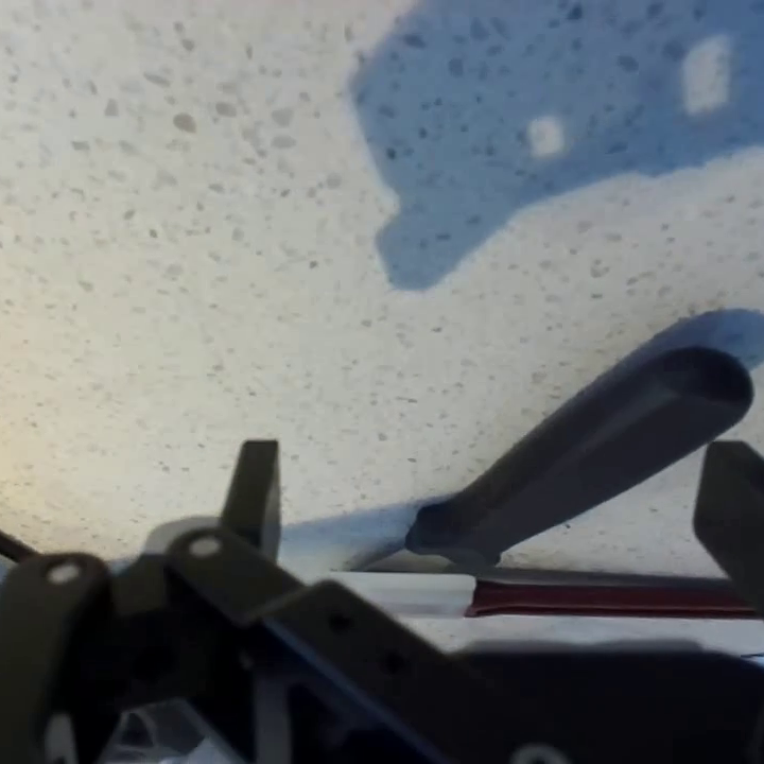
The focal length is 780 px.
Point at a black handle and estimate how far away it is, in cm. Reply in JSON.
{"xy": [665, 401], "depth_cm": 18.7}
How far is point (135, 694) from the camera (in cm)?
11.4
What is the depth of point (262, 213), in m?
0.173
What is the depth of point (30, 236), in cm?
18.1
